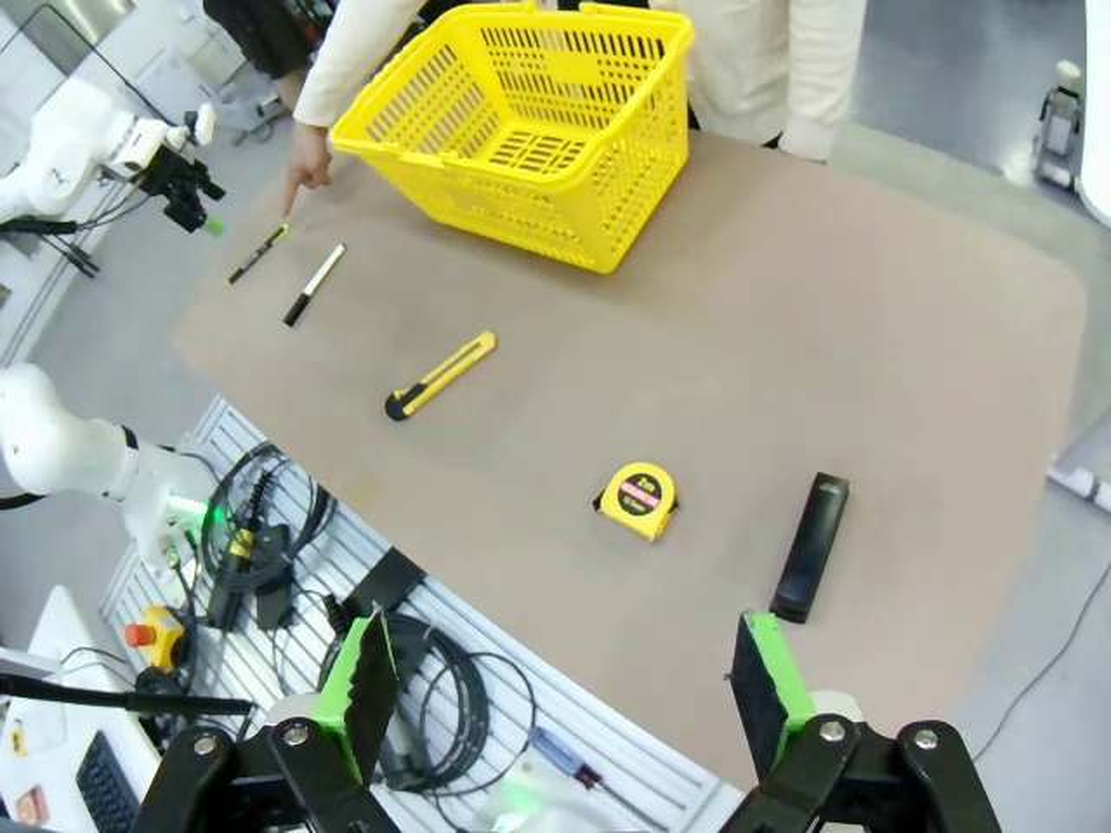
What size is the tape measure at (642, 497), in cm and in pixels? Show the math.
True size ≈ 6.0 cm
Endpoints: (611, 479), (670, 513)
Size in the image = √((670 − 611)² + (513 − 479)²) = 68 px
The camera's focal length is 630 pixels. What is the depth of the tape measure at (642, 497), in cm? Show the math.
Distance = focal length × true size ÷ size in the image = 630 × 6.0 ÷ 68 = 55.6 cm
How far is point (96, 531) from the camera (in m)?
2.164
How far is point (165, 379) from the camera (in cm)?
234.1
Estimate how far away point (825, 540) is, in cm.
44.9
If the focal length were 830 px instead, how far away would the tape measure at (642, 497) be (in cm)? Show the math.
Distance = focal length × true size ÷ size in the image = 830 × 6.0 ÷ 68 = 73.2 cm
